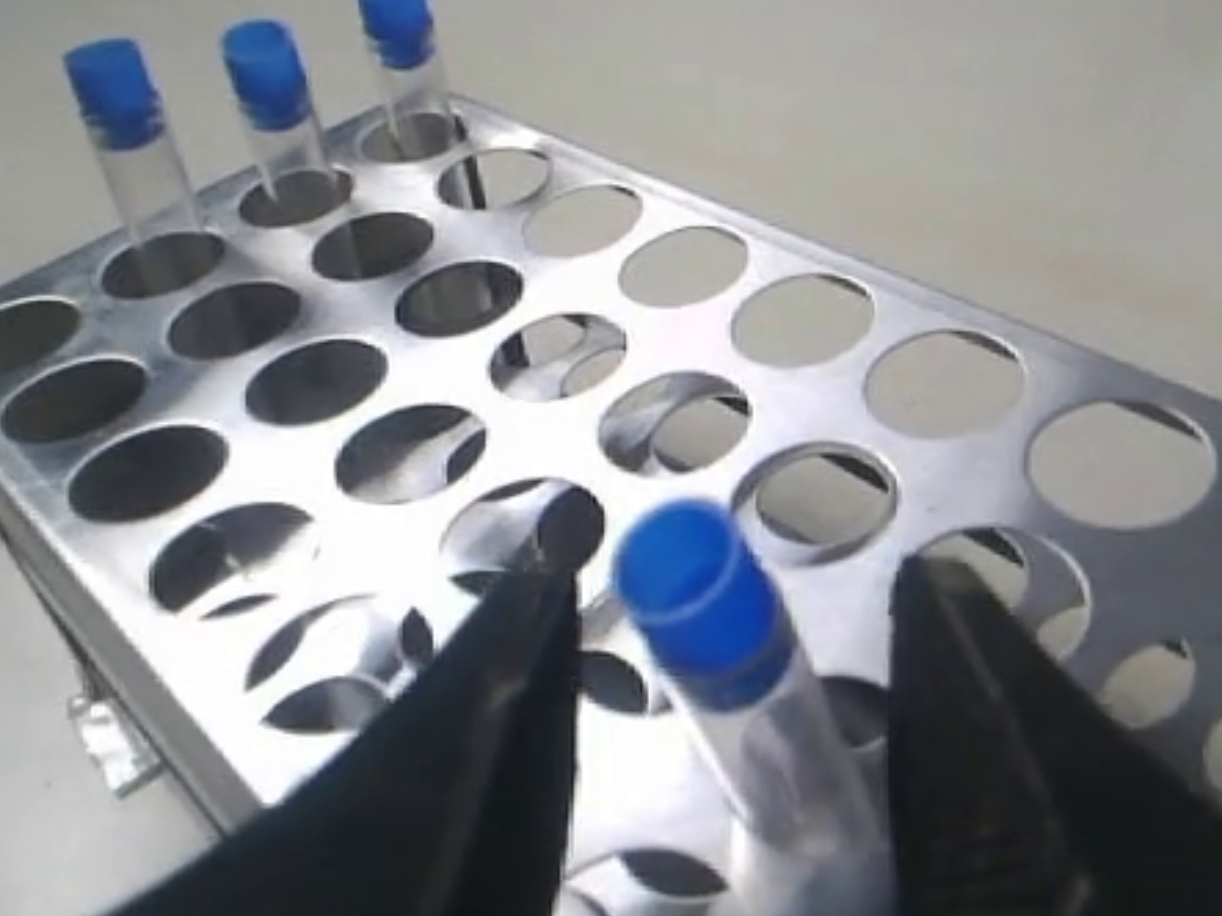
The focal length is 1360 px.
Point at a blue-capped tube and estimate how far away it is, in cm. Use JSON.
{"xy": [106, 73], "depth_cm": 22.1}
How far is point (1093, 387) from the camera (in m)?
0.173
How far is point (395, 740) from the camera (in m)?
0.085
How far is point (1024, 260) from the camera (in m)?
0.347
